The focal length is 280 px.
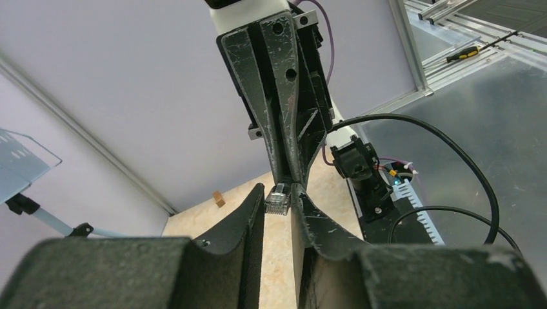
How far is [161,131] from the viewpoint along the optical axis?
36.91 inches

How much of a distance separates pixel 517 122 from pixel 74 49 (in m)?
1.128

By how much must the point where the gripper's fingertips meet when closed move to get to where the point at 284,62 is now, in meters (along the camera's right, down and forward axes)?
(0.004, -0.082, 0.042)

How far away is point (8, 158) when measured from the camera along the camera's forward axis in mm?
508

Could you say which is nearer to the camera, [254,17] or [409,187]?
[254,17]

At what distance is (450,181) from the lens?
56.1 centimetres

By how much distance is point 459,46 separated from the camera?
89.4cm

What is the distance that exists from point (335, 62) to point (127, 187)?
0.840 m

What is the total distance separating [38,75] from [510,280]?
1.122 meters

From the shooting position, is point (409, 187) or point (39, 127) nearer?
point (409, 187)

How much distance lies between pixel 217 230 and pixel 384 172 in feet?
2.132

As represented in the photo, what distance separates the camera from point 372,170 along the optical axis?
60.4cm

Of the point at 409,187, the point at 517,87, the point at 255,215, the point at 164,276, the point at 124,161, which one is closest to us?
the point at 164,276

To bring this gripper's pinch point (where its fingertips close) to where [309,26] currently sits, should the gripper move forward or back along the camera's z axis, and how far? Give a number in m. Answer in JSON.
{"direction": "forward", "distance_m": 0.056}

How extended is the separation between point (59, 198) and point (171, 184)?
0.356m

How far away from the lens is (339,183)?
2.406ft

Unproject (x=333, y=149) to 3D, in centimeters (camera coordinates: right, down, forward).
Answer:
(11.3, -1.0, 57.0)

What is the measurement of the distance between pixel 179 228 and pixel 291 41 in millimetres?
948

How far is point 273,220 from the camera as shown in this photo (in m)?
0.763

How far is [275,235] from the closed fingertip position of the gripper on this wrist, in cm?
59.8

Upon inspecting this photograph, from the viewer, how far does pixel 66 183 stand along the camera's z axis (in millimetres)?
825

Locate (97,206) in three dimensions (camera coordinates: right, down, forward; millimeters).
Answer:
(-576, 165, 879)

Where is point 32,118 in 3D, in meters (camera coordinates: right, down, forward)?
(-0.731, -0.107, 0.820)

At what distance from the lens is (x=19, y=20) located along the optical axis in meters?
0.745

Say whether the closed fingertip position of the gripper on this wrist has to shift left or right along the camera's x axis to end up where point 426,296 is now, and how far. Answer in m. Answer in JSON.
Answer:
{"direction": "right", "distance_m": 0.017}

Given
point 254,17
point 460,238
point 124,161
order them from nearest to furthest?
point 254,17 < point 460,238 < point 124,161

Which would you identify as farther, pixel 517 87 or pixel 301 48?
pixel 517 87
